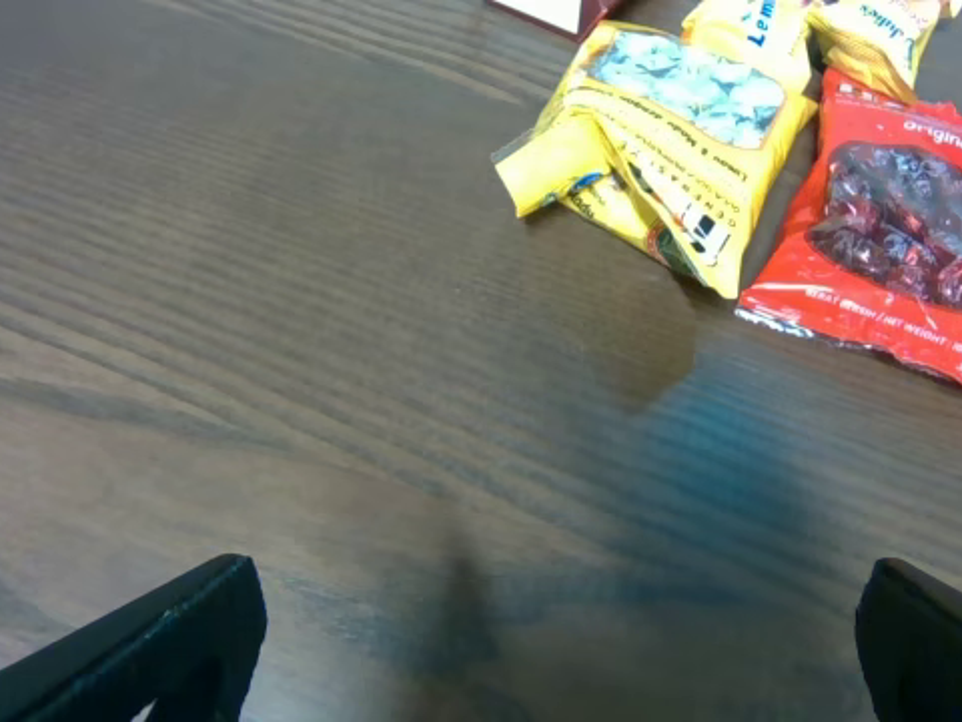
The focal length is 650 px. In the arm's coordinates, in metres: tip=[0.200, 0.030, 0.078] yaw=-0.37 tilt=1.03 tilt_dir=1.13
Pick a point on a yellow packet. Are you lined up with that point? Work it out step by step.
Yellow packet: pixel (656, 147)
Where the gripper would land if lowered vertically: (511, 672)
Offset right in the picture ≈ 0.040 m
Offset up in the picture ≈ 0.159 m
Picture right, in the arm's axes = (cos(yaw), sin(yaw)) = (cos(-0.37), sin(-0.37)) = (0.932, -0.362)
Picture up, in the arm's axes = (-sin(yaw), cos(yaw)) = (0.362, 0.932)
Move = offset right × picture right + offset up × picture up = 0.040 × (0.932, -0.362) + 0.159 × (0.362, 0.932) = (0.095, 0.134) m
New position = tip + move = (0.200, 0.030) + (0.095, 0.134) = (0.295, 0.164) m
Distance to move = √(0.095² + 0.134²) = 0.164 m
Lined up (within 0.02 m)? 0.164 ≥ 0.02, so no
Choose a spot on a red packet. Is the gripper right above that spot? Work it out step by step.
Red packet: pixel (904, 271)
Where the gripper would land if lowered vertically: (511, 672)
Offset right in the picture ≈ 0.131 m
Offset up in the picture ≈ 0.127 m
Picture right, in the arm's axes = (cos(yaw), sin(yaw)) = (cos(-0.37), sin(-0.37)) = (0.932, -0.362)
Picture up, in the arm's axes = (-sin(yaw), cos(yaw)) = (0.362, 0.932)
Move = offset right × picture right + offset up × picture up = 0.131 × (0.932, -0.362) + 0.127 × (0.362, 0.932) = (0.168, 0.071) m
New position = tip + move = (0.200, 0.030) + (0.168, 0.071) = (0.368, 0.101) m
Distance to move = √(0.168² + 0.071²) = 0.182 m
Lined up (within 0.02 m)? 0.182 ≥ 0.02, so no
